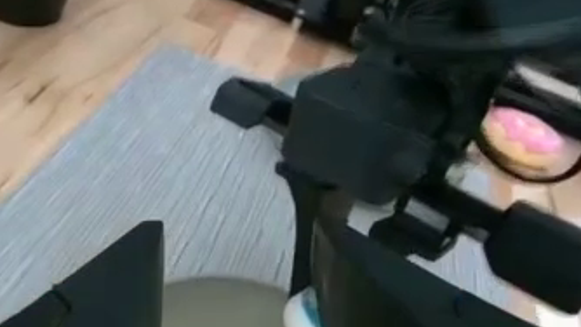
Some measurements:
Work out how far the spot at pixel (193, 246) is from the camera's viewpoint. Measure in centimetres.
about 38.6 centimetres

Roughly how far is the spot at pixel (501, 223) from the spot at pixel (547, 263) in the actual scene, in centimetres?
about 2.2 centimetres

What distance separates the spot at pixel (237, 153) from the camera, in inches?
about 19.2 inches

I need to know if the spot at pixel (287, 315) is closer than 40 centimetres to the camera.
yes

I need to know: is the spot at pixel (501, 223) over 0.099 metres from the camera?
yes

